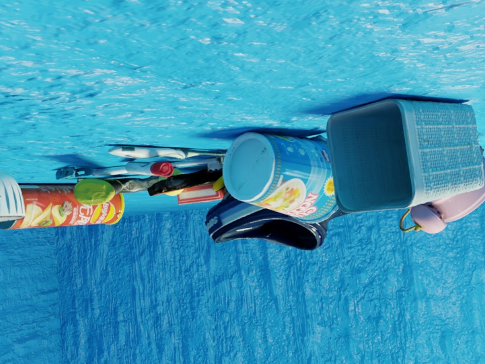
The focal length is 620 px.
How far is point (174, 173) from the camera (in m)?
0.888
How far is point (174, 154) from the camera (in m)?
0.685
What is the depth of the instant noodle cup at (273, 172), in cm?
65.0
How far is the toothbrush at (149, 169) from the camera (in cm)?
82.7
